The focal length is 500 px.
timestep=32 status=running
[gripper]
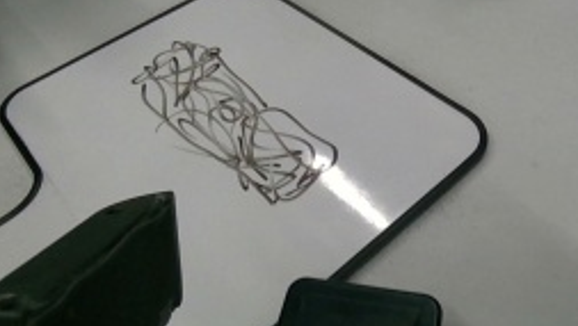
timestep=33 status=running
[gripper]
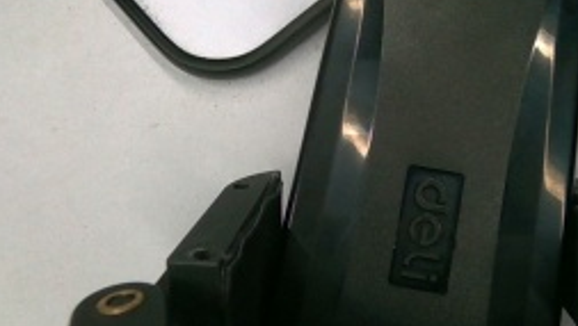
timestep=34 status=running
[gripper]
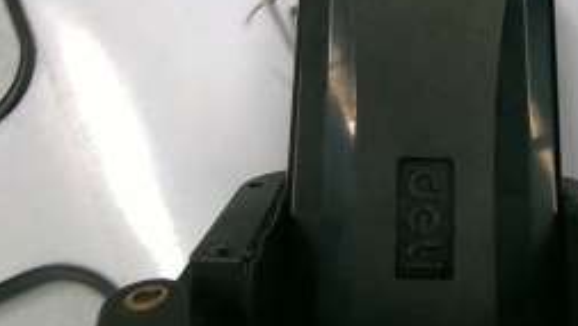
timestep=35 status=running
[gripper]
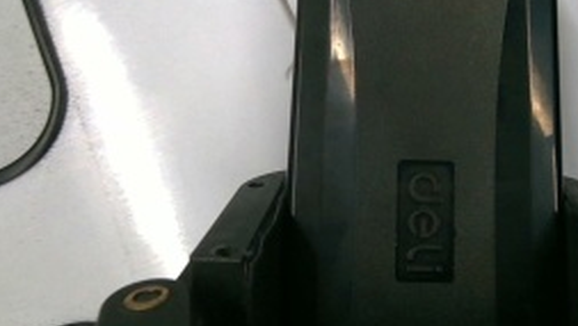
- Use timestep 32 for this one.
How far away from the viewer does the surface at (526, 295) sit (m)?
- around 0.164 m
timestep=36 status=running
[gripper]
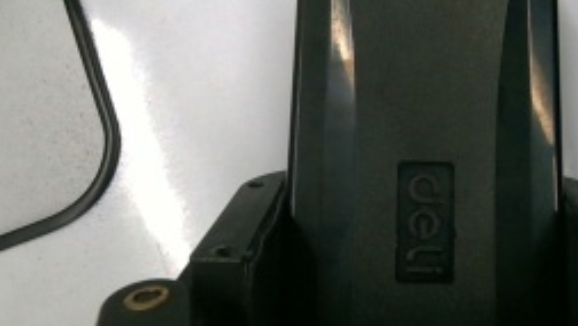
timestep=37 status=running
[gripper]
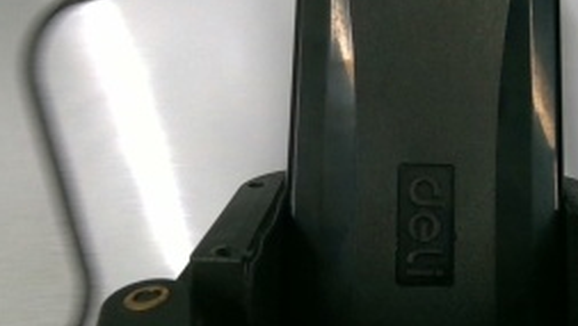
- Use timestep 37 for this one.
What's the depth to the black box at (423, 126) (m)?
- around 0.076 m
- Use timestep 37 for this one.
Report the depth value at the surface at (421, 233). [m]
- around 0.074 m
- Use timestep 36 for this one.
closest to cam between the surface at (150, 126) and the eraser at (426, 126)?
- the eraser at (426, 126)
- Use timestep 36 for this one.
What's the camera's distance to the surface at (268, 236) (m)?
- around 0.071 m
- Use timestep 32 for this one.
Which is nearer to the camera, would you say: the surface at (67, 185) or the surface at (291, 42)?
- the surface at (67, 185)
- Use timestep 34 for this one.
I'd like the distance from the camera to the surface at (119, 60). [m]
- around 0.131 m
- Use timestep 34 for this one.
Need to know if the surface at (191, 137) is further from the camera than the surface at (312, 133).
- yes
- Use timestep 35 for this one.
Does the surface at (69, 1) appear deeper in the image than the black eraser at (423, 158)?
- yes
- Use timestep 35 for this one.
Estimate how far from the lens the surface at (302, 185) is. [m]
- around 0.079 m
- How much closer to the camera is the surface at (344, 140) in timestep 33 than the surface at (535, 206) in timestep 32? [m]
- 0.106 m
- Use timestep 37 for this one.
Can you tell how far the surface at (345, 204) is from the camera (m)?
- around 0.077 m
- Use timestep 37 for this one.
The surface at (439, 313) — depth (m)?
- around 0.071 m
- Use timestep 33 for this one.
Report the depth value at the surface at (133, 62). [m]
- around 0.130 m
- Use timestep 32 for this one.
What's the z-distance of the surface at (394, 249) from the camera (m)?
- around 0.186 m
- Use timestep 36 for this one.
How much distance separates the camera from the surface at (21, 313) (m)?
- around 0.122 m
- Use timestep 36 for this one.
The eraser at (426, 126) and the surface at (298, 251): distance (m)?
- around 0.028 m
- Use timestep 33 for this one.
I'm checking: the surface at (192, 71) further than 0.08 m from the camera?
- yes
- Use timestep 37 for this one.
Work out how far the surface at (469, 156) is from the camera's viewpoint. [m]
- around 0.074 m
